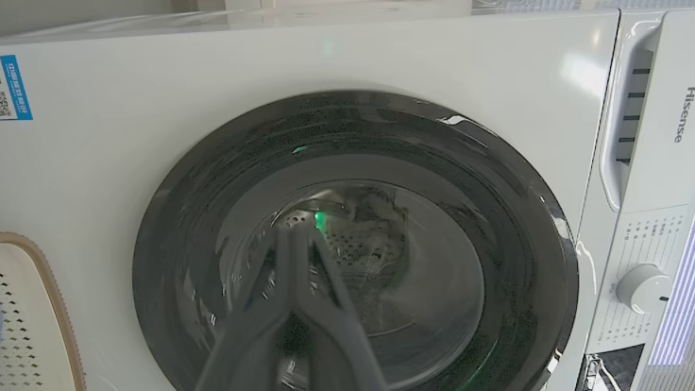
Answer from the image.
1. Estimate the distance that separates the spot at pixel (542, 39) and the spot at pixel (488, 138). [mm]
~90 mm
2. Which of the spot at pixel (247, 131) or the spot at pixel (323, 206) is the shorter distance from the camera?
the spot at pixel (247, 131)
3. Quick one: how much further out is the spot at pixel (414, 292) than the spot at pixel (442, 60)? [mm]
~147 mm
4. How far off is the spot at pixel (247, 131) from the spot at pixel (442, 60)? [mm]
~176 mm
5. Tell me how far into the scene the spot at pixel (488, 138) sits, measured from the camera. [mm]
~398 mm
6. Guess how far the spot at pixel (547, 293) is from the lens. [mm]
~475 mm
